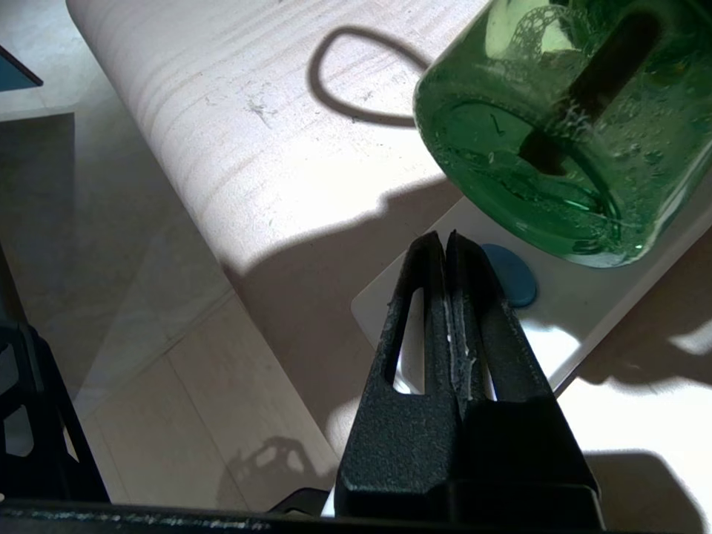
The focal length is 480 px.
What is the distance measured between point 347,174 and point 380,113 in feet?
0.099

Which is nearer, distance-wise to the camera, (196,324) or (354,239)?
(354,239)

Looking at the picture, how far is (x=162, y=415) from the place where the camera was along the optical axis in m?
0.933

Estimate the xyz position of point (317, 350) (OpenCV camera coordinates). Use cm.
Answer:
(-1.3, 3.1, 18.0)

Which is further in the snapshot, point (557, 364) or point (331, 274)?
point (331, 274)

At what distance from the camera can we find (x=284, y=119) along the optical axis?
0.711ft

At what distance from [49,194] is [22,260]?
16.2 centimetres

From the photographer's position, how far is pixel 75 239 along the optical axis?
1.115 meters

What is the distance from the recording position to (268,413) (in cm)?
85.4

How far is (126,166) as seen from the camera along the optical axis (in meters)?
1.109

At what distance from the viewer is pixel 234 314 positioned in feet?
3.068

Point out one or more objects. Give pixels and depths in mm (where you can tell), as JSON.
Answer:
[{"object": "blue switch", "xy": [515, 276], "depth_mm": 127}, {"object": "strip", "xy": [592, 304]}]

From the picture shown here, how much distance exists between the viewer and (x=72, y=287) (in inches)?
42.72

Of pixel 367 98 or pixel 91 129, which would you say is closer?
pixel 367 98

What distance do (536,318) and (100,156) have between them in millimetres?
1228

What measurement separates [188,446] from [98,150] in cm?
70.8

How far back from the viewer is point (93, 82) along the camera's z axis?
123.1cm

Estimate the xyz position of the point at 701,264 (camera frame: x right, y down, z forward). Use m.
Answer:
(0.112, -0.001, 0.144)
